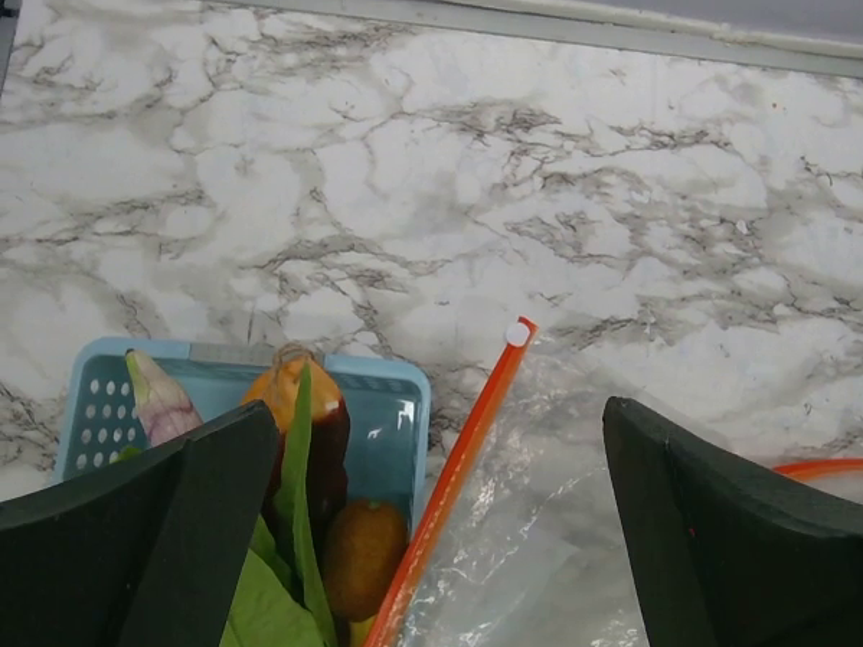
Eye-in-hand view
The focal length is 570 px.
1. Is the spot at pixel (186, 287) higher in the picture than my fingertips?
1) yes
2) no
1) yes
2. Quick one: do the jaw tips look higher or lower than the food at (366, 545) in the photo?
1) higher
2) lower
1) higher
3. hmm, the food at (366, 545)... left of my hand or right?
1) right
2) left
2) left
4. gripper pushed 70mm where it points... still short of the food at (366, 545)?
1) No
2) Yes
1) No
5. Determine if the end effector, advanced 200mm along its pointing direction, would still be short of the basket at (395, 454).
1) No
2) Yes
1) No
